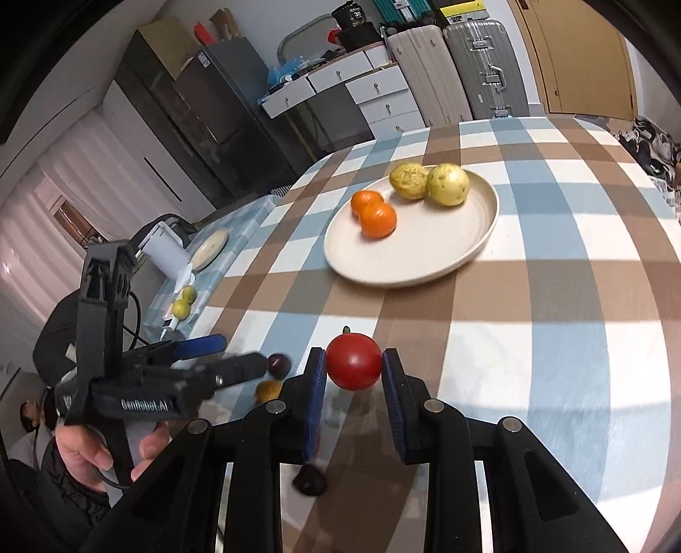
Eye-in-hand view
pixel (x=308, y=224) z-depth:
41cm
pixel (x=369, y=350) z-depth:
12cm
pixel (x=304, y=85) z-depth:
122cm
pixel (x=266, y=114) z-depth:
154cm
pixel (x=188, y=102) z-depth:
141cm
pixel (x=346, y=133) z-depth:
192cm
